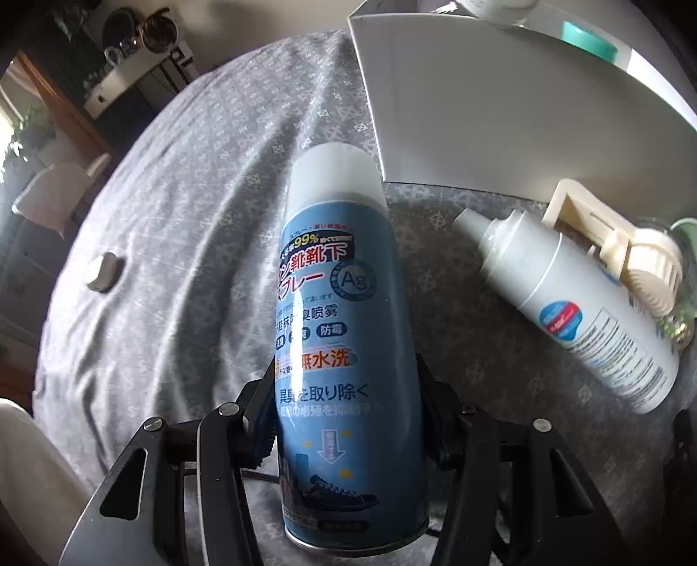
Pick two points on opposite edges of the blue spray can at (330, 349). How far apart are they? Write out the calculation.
Real size: about 4.9 cm
Opposite edges: (275, 354), (413, 344)
Size in the image = sqrt((413 - 275)^2 + (354 - 344)^2) = 138 px
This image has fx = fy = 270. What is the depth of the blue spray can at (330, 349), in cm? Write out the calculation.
Distance from the camera = focal length * real size / size in the image = 270 * 4.9 / 138 = 9.6 cm
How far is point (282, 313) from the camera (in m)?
0.096
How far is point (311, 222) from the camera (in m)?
0.107
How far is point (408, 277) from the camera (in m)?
0.156
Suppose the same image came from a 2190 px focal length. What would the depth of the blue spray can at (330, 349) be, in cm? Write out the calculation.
Distance from the camera = focal length * real size / size in the image = 2190 * 4.9 / 138 = 77.8 cm
